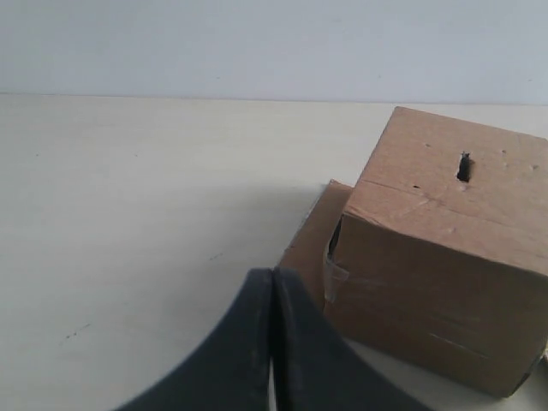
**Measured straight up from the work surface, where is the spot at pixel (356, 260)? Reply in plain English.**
Its height is 8.0 cm.

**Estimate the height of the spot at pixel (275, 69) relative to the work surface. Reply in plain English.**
Its height is 4.9 cm.

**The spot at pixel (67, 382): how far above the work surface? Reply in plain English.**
Its height is 0.0 cm.

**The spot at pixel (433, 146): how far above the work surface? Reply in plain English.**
It's 10.9 cm up.

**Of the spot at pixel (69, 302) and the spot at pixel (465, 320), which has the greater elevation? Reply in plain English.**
The spot at pixel (465, 320) is higher.

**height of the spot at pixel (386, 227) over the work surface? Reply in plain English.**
Its height is 11.0 cm.

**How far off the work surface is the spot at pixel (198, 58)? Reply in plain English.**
Its height is 6.3 cm.

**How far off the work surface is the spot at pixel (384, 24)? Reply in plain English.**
Its height is 12.1 cm.

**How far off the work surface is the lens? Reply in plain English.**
The camera is at 27.1 cm.

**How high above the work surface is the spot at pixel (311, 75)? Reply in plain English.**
It's 4.0 cm up.

